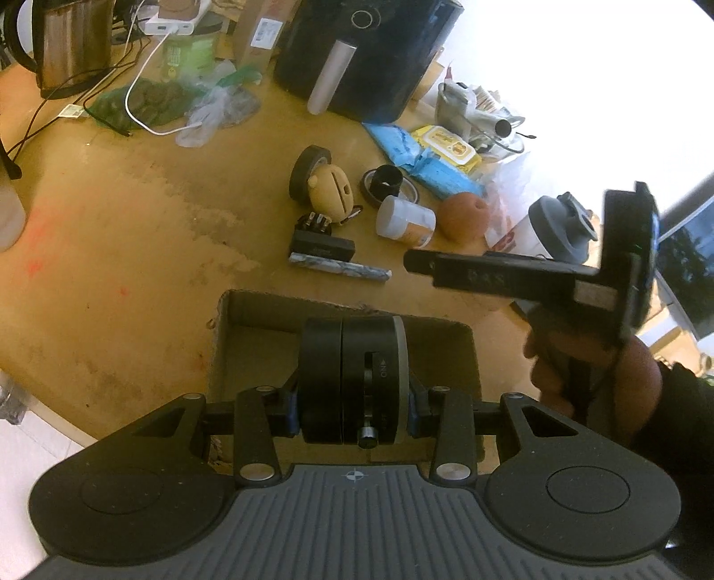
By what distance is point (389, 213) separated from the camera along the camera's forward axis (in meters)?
0.402

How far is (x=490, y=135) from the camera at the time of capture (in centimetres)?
52.9

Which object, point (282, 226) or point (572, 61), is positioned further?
point (572, 61)

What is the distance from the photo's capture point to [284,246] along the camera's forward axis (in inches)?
14.63

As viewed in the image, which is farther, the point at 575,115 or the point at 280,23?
the point at 575,115

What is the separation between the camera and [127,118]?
1.089 ft

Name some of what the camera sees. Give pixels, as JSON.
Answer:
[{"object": "open cardboard box", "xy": [223, 339]}]

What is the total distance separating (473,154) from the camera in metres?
0.562

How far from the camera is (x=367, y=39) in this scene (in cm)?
39.7

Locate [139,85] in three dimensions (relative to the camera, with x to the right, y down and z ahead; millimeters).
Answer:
(-306, -303, 326)

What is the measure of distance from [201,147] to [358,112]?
0.944ft

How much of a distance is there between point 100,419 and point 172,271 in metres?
0.166

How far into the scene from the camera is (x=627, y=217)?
13.2 centimetres

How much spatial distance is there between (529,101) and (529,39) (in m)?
0.177

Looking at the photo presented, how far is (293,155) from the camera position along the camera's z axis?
44.5 centimetres

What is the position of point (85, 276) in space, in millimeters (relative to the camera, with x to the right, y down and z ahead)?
(-278, -22, 259)

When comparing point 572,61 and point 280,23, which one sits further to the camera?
point 572,61

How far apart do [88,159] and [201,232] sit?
0.222 metres
